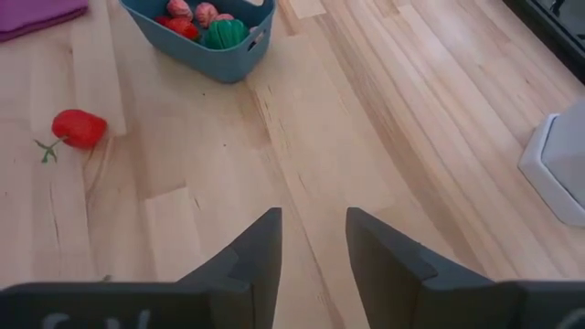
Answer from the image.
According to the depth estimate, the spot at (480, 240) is 11.1 inches from the camera.
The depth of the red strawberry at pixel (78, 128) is 11.0 inches.
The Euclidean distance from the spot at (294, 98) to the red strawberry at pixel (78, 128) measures 8.6 inches.
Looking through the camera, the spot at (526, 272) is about 10.7 inches away.
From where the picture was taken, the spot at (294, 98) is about 13.2 inches away.
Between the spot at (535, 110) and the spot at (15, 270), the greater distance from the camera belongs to the spot at (535, 110).
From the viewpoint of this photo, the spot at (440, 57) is 14.7 inches away.
